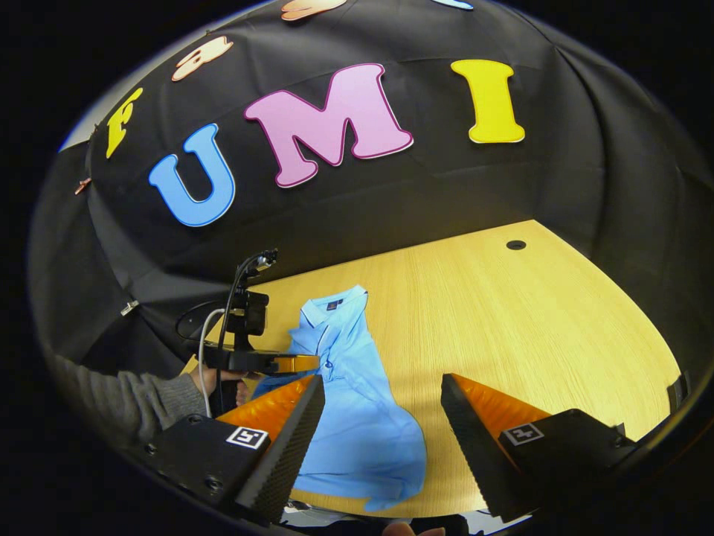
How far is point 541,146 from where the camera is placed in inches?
16.76

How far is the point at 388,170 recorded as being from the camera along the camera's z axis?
0.543m

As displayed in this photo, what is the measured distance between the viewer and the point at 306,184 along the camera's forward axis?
0.576 meters

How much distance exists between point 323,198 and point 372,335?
40.9cm

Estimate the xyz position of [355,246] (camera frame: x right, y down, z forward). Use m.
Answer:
(-0.004, -0.072, 0.711)

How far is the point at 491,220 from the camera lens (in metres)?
0.611

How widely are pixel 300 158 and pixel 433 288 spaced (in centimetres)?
47.0

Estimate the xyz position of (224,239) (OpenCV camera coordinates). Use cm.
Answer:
(-43.5, -10.7, 69.1)

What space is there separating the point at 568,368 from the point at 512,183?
1.823ft

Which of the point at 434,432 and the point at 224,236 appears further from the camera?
the point at 224,236

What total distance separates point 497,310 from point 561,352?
0.147 meters

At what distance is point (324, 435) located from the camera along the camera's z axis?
253mm

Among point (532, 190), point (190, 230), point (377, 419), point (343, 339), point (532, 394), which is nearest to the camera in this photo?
point (532, 394)

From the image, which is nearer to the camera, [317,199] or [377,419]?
[377,419]

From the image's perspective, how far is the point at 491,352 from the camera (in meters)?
0.285

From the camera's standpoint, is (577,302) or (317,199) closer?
(577,302)

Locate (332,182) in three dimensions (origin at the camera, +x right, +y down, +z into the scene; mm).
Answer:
(-65, -247, 571)

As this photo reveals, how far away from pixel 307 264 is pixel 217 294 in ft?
1.377

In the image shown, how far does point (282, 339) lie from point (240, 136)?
584 millimetres

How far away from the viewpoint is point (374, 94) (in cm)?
41.4

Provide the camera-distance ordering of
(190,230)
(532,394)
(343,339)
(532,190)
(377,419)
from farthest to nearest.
(190,230) → (532,190) → (343,339) → (377,419) → (532,394)

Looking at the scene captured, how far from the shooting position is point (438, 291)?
47.0 centimetres

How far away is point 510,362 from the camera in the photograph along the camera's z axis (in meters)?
0.254
